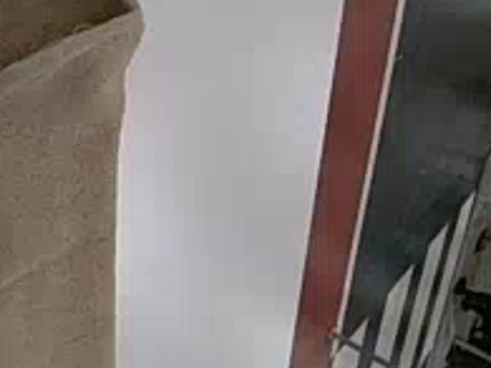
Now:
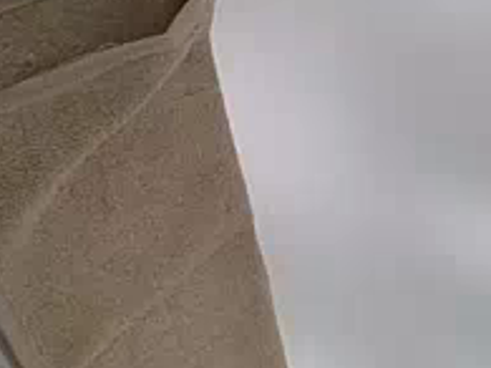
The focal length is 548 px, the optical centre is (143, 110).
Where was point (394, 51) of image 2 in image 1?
[215, 166]
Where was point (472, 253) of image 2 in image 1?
out of view
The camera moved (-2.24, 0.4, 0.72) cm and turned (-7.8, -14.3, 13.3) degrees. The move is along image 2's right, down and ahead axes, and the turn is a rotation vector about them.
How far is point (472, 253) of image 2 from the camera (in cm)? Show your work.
In image 1: out of view, so can't triangulate
Depth by eye ≈ 62.0 cm
